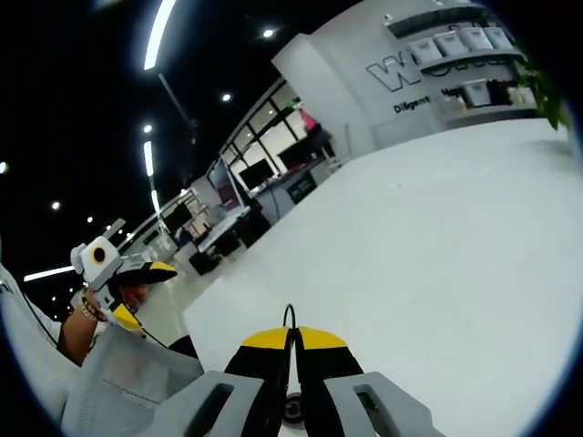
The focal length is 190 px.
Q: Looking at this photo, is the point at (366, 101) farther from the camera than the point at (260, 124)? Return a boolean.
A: false
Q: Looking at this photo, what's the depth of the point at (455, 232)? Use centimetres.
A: 21
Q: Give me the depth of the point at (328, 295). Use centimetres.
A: 27
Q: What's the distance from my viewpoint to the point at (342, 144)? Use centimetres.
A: 217
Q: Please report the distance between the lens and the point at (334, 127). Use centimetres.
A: 211
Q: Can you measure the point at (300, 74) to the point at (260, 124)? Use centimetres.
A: 178
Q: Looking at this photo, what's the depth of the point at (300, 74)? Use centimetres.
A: 185
